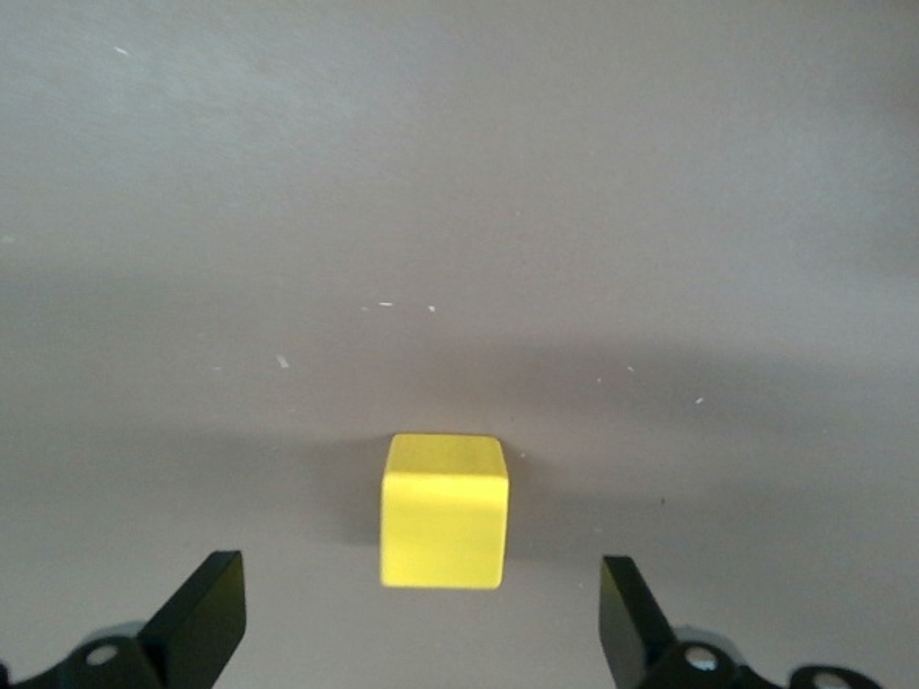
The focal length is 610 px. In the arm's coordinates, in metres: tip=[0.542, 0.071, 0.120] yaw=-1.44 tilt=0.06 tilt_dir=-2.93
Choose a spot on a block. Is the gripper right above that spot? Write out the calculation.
Block: pixel (443, 509)
Where the gripper would land: (438, 460)
Gap right in the picture ≈ 0.002 m
Gap up in the picture ≈ -0.016 m
Picture right, in the arm's axes = (cos(yaw), sin(yaw)) = (cos(-1.44), sin(-1.44)) = (0.130, -0.991)
Picture up, in the arm's axes = (-sin(yaw), cos(yaw)) = (0.991, 0.130)
Move = gap right × picture right + gap up × picture up = 0.002 × (0.130, -0.991) + (-0.016) × (0.991, 0.130) = (-0.016, -0.004) m
Target = tip + move = (0.542, 0.071) + (-0.016, -0.004) = (0.526, 0.067) m
Distance to move = √((-0.016)² + (-0.004)²) = 0.016 m
Lined up (within 0.02 m)? 0.016 < 0.02, so yes
